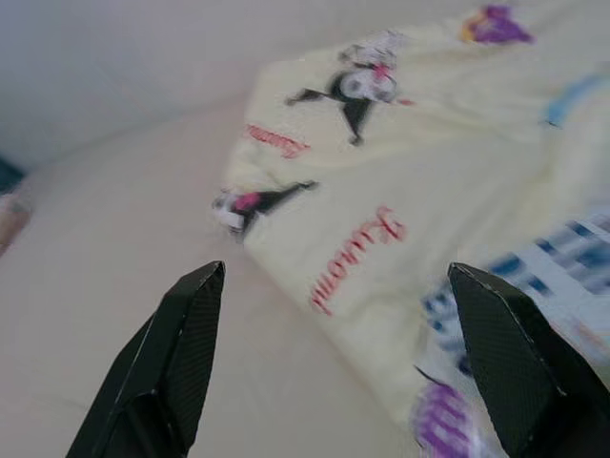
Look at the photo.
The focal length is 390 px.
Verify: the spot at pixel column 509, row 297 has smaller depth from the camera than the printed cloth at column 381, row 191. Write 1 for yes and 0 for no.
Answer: 1
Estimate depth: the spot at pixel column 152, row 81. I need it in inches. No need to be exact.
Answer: 33 inches
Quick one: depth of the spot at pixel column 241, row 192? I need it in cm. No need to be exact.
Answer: 56 centimeters
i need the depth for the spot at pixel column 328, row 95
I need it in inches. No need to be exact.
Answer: 25 inches
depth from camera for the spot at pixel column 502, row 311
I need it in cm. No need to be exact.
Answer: 8 centimeters
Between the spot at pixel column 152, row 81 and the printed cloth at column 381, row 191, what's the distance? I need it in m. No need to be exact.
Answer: 0.65 meters
